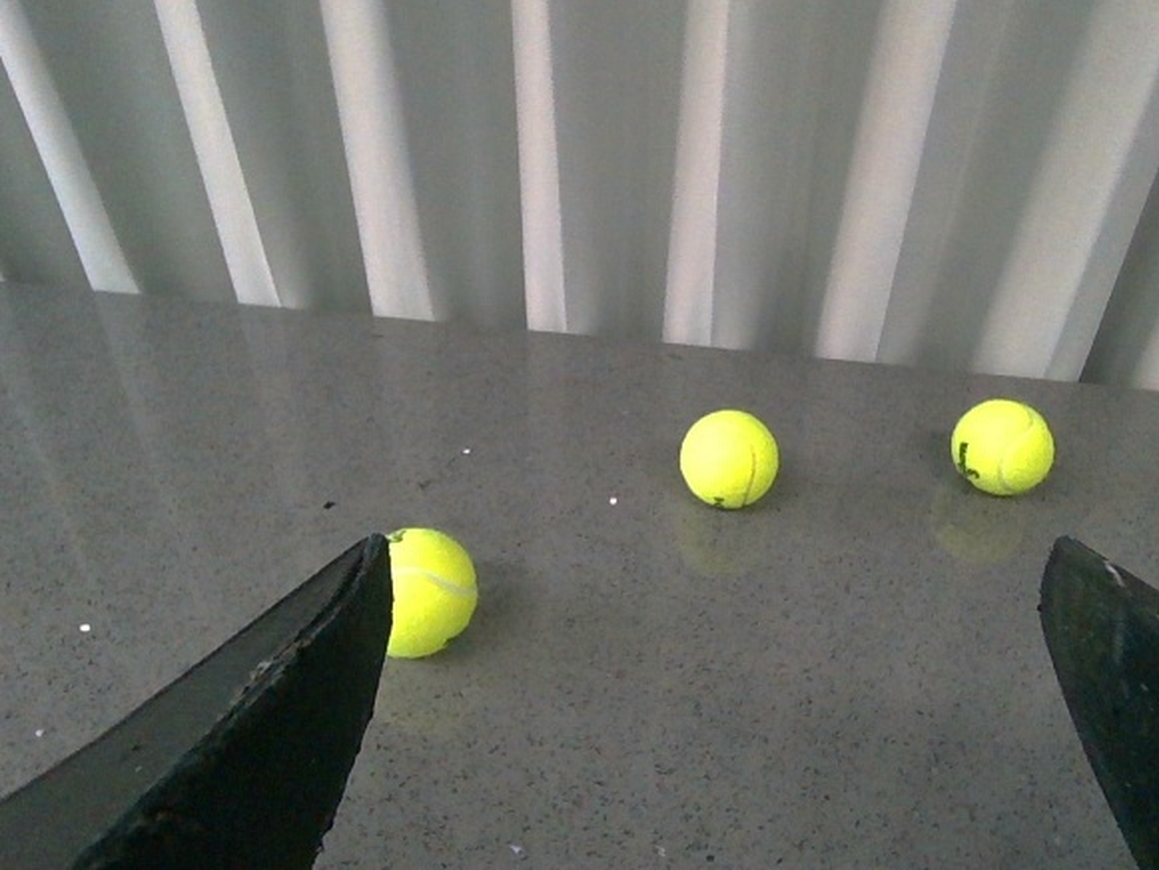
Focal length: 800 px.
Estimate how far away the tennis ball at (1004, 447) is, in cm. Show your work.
Real size ≈ 6.8 cm
Opposite edges: (968, 412), (1039, 482)
Size in pixels = √((1039 − 968)² + (482 − 412)²) = 100 px
Distance = focal length × real size ÷ size in pixels = 800 × 6.8 ÷ 100 = 54.4 cm
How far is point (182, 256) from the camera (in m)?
0.81
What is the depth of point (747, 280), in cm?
72.4
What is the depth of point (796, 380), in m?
0.72
